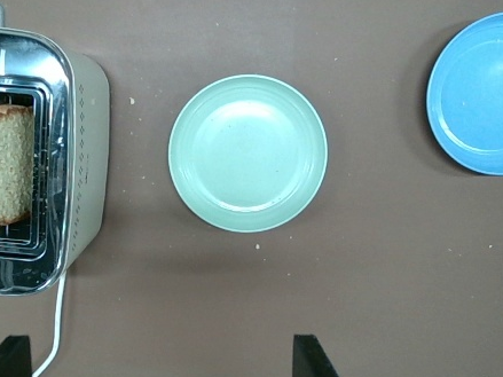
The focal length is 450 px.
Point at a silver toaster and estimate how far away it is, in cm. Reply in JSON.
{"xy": [84, 162], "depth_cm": 45.3}
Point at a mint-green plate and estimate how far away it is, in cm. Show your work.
Pixel: (248, 152)
Opposite edges: (191, 210), (304, 97)
Apparent size = √((304 − 191)² + (210 − 97)²) = 160 px
Real size ≈ 20.0 cm
Distance = focal length × real size / apparent size = 450 × 20.0 / 160 = 56.2 cm
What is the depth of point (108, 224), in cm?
59.7
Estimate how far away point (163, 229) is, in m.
0.60
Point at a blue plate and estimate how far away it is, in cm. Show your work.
Pixel: (495, 92)
Opposite edges: (489, 15), (489, 174)
Apparent size = 174 − 15 = 159 px
Real size ≈ 19.5 cm
Distance = focal length × real size / apparent size = 450 × 19.5 / 159 = 55.2 cm
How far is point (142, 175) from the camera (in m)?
0.59
